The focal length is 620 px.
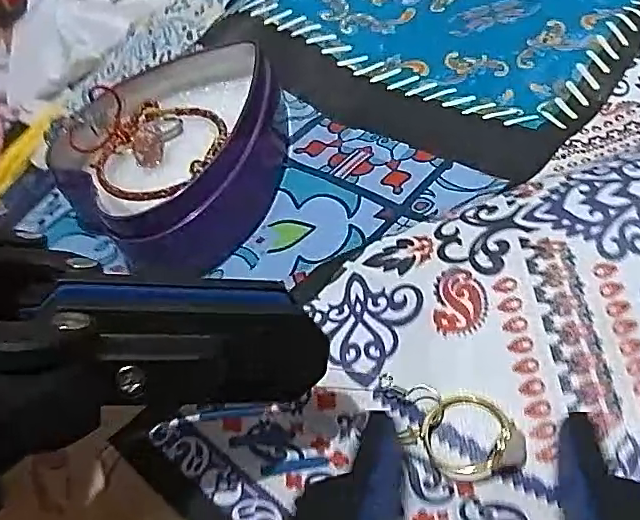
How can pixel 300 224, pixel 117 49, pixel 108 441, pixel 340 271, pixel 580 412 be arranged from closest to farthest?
pixel 580 412 → pixel 108 441 → pixel 340 271 → pixel 300 224 → pixel 117 49

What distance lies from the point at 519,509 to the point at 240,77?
0.647ft

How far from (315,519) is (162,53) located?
33.6 cm

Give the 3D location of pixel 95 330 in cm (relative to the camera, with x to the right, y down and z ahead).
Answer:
(-3.7, 1.1, 9.5)

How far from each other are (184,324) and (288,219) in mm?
123

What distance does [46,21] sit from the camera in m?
0.759

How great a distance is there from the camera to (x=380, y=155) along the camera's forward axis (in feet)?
0.774

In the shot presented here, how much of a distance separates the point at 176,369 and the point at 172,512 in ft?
0.121

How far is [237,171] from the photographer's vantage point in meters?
0.212

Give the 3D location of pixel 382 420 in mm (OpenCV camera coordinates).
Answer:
(11, 31, 116)

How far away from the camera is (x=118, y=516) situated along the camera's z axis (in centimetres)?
11.9

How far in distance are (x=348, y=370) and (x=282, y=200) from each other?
107 mm

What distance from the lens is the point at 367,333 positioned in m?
0.146

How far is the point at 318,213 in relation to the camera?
0.731ft

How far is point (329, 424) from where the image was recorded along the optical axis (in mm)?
129

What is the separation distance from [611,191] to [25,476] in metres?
0.170

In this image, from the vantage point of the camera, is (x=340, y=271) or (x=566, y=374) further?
(x=340, y=271)

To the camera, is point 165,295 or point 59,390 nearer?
point 59,390

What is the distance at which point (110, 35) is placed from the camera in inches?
27.23

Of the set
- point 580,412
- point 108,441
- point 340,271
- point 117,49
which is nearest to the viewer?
point 580,412

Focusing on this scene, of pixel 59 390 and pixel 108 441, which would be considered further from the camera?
pixel 108 441

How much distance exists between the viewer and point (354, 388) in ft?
0.445

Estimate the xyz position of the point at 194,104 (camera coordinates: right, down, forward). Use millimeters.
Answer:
(-54, -64, 250)
